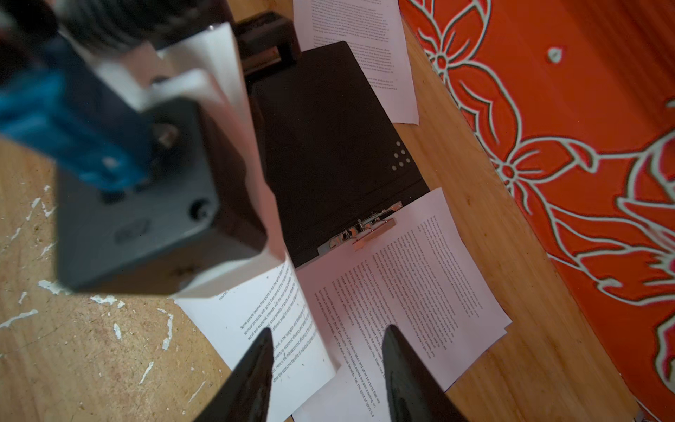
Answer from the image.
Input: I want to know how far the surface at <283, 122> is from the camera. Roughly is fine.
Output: ~13 inches
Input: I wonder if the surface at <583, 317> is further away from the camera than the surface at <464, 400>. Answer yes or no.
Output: yes
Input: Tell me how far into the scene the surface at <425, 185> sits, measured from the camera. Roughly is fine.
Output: ~15 inches
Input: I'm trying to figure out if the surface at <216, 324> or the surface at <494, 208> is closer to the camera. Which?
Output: the surface at <216, 324>
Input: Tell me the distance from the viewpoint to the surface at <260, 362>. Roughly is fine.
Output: ~3 inches
